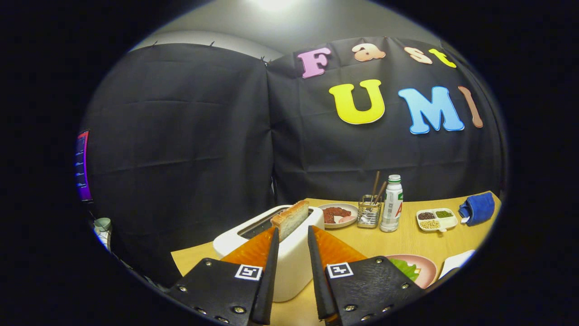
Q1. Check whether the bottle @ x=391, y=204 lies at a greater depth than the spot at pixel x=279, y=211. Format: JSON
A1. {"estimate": true}

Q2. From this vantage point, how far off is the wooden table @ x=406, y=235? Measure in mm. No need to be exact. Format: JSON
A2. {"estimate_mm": 305}

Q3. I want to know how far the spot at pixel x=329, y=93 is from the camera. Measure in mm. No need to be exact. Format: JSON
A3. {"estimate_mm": 803}

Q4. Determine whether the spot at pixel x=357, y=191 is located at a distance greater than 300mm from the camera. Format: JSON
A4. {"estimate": true}

